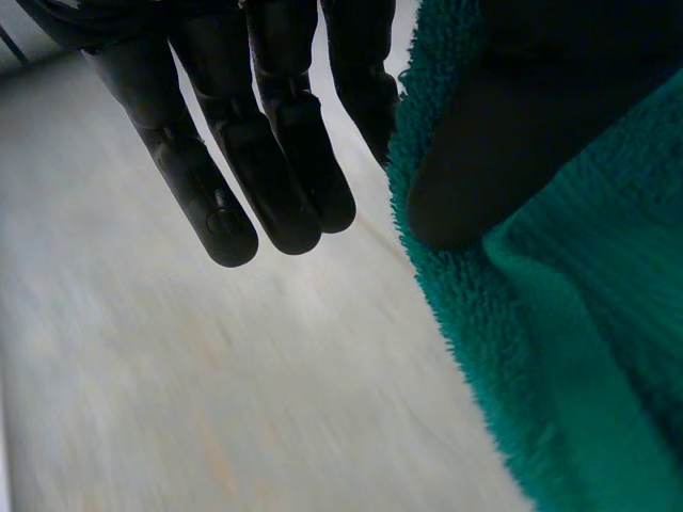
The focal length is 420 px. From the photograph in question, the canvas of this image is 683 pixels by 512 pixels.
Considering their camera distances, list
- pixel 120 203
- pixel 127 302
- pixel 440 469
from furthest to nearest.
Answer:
pixel 120 203, pixel 127 302, pixel 440 469

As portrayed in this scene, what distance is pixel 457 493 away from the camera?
0.427m

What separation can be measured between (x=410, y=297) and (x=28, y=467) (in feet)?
1.710

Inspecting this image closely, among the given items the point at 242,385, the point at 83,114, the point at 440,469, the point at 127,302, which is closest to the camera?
the point at 440,469

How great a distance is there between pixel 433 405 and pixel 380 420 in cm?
6.4

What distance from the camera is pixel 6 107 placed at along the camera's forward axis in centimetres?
108.0

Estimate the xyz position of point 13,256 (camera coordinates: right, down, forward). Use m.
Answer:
(-0.586, -0.006, 0.739)

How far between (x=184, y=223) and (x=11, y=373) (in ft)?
1.079

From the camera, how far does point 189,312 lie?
61.3 cm

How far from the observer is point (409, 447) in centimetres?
46.0

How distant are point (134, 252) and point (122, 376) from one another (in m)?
0.226

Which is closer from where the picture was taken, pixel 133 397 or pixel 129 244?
pixel 133 397

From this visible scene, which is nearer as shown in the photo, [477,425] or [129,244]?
[477,425]

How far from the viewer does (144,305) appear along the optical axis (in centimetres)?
63.2

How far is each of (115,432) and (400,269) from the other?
428 millimetres

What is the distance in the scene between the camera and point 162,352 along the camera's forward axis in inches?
22.78

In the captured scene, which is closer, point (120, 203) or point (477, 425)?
point (477, 425)

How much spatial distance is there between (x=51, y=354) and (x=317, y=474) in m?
0.432

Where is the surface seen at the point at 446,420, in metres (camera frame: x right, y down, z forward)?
(0.117, 0.182, 0.471)

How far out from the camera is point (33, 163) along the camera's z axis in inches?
35.80

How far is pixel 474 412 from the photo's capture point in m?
0.473

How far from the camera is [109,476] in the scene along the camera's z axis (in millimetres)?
487

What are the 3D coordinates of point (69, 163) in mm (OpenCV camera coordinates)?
(-584, -206, 890)
